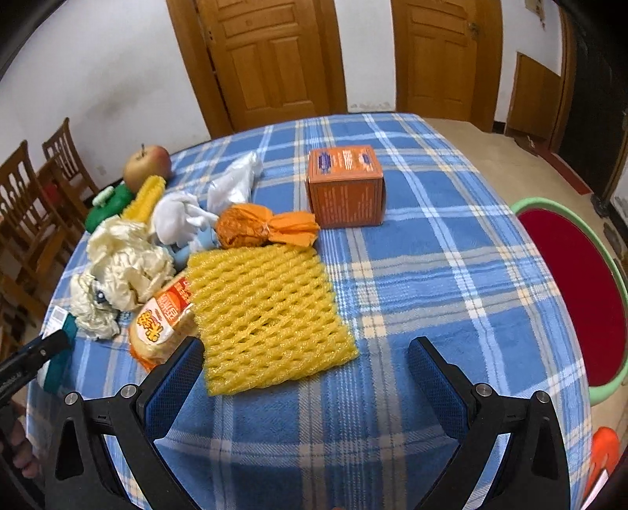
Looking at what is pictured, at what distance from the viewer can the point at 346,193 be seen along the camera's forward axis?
0.150 meters

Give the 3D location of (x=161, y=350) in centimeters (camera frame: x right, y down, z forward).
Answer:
(-8.5, 4.7, 11.6)

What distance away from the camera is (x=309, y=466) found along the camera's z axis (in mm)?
87

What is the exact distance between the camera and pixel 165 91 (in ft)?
3.580

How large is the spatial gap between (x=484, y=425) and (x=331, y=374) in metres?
0.080

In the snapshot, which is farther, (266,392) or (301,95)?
(301,95)

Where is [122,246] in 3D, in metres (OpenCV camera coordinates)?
(-0.122, -0.015, 0.124)

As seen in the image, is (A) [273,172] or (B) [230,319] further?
(A) [273,172]

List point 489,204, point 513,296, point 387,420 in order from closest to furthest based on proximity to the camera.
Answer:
point 387,420, point 513,296, point 489,204

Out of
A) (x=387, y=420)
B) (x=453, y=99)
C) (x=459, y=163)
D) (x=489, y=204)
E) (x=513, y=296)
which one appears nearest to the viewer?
(x=387, y=420)

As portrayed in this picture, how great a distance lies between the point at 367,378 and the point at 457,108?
2370 mm

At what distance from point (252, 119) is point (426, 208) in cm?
191.9

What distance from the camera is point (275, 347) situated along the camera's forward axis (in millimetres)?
108

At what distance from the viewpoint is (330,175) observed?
0.144 metres

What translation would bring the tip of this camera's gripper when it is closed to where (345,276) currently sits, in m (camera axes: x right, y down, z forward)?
(0.022, -0.032, 0.020)

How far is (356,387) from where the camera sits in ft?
0.357

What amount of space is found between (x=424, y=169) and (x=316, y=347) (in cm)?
20.3

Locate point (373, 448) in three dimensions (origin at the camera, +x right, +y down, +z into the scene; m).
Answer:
(0.031, 0.085, 0.088)

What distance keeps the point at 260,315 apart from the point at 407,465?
4.16 inches

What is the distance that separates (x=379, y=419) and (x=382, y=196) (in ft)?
0.437

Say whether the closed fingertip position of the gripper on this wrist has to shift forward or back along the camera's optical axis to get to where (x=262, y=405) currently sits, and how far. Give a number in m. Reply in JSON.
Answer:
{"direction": "back", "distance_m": 0.020}

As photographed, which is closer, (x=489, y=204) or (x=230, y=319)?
(x=230, y=319)

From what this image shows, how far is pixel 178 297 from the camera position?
0.429ft

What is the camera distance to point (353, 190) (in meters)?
0.148

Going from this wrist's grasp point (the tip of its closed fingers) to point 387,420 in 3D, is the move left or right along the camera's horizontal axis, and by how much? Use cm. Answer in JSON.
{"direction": "right", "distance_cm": 3.7}

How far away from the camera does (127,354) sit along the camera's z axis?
13.3cm

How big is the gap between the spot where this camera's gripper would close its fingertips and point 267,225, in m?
0.073
